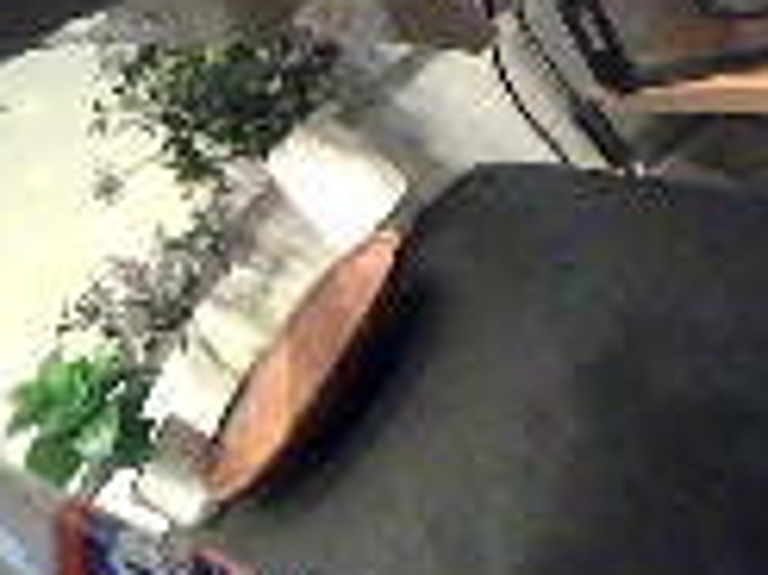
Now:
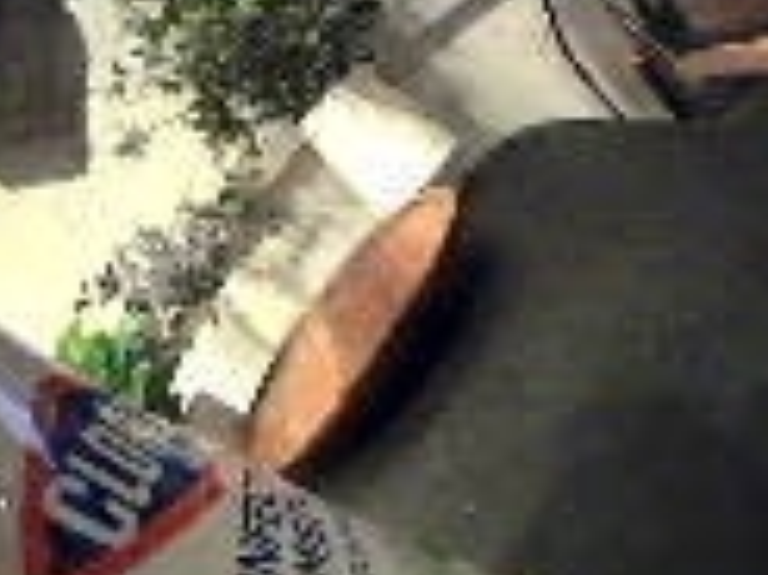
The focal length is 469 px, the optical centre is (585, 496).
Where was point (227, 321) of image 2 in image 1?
[196, 348]
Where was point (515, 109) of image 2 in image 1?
[467, 147]
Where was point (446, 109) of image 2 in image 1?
[404, 146]
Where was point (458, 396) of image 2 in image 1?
[392, 426]
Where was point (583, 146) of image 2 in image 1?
[531, 186]
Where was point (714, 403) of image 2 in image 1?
[584, 434]
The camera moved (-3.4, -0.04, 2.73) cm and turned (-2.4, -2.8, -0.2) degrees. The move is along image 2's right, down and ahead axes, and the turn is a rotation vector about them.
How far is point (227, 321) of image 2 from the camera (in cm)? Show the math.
In image 1: (196, 348)
Lens distortion: too large to triangulate
Estimated depth ≈ 37.9 cm
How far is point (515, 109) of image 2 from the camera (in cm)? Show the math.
In image 1: (467, 147)
Lens distortion: too large to triangulate
Estimated depth ≈ 47.8 cm
